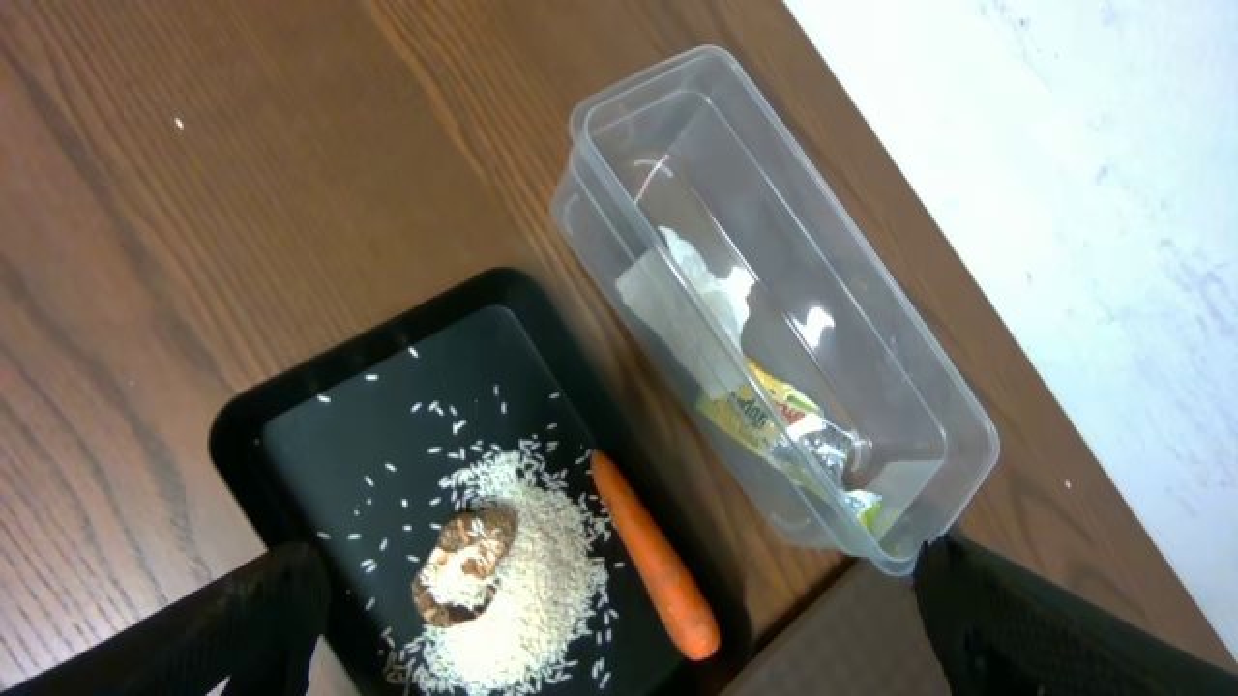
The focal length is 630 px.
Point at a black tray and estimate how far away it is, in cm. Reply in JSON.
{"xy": [298, 445], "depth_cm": 34.0}
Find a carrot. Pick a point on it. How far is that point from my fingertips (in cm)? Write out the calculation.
Where the fingertips would meet: pixel (617, 571), depth: about 9.5 cm
Carrot: pixel (681, 606), depth: about 36.7 cm
Ahead = object depth - fingertip depth = 36.7 - 9.5 = 27.2 cm
Right of the fingertips: about 3.5 cm
Down from the fingertips: about 11.7 cm
Total distance = sqrt(ahead^2 + right^2 + down^2) = sqrt(27.2^2 + 3.5^2 + 11.7^2) = 29.8 cm
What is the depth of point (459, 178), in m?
0.41
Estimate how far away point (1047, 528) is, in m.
0.54
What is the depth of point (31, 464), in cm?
29.6
